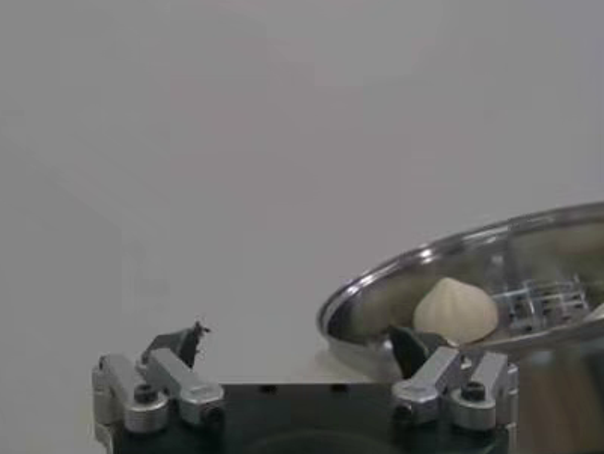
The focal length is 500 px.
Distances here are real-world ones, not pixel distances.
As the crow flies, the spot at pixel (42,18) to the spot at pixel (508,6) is 62 centimeters.
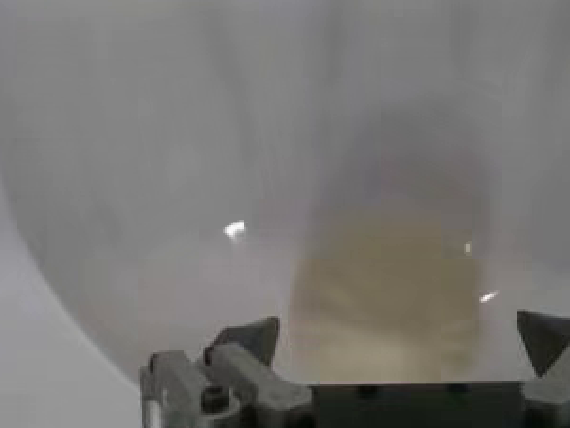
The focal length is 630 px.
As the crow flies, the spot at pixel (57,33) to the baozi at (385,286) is 17 centimeters.
